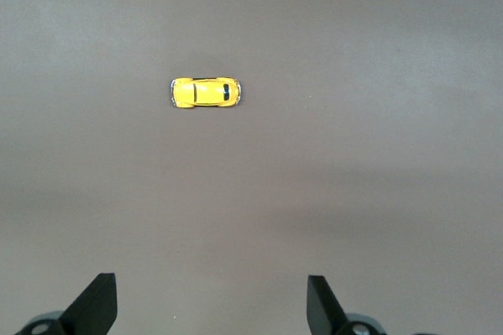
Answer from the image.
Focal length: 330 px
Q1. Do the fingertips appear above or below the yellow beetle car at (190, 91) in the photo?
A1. Below.

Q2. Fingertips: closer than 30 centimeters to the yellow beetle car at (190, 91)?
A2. No.

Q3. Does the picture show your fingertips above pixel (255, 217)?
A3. No.

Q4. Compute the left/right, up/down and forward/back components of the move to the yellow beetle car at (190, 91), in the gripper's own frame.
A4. Left: 5.9 centimeters, up: 13.3 centimeters, forward: 37.1 centimeters.

